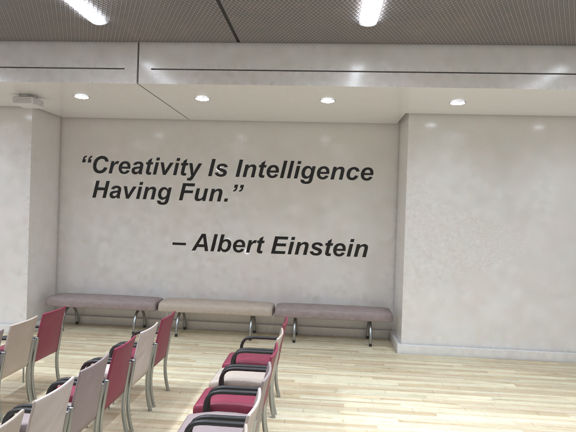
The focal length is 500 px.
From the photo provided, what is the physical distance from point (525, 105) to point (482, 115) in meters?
0.77

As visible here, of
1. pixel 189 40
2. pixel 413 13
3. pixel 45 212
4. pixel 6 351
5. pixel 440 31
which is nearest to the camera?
pixel 6 351

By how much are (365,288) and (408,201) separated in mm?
1737

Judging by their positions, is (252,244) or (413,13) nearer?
(413,13)

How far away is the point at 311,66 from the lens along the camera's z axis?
5866 mm

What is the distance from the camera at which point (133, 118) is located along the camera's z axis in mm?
8382

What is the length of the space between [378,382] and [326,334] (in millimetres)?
2241

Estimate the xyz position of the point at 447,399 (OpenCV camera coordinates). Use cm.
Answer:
(176, 202, 552)

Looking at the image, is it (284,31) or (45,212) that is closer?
(284,31)

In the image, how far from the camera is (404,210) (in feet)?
24.3

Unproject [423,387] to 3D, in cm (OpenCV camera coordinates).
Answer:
(159, 201, 587)

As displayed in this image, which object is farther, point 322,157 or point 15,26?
point 322,157

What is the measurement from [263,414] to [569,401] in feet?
11.8

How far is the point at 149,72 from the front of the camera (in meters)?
6.00

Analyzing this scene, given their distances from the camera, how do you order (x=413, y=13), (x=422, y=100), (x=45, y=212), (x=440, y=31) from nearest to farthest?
(x=413, y=13), (x=440, y=31), (x=422, y=100), (x=45, y=212)

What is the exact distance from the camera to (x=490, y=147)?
7.22 metres

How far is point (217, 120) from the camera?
8361 mm

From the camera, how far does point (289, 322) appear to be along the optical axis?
8298 mm

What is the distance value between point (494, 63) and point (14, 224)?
7161mm

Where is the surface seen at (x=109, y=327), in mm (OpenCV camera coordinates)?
(-2953, 1844, 8274)

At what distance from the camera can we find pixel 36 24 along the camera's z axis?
5.53 metres

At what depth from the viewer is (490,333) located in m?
7.23

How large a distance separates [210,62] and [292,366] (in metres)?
3.95
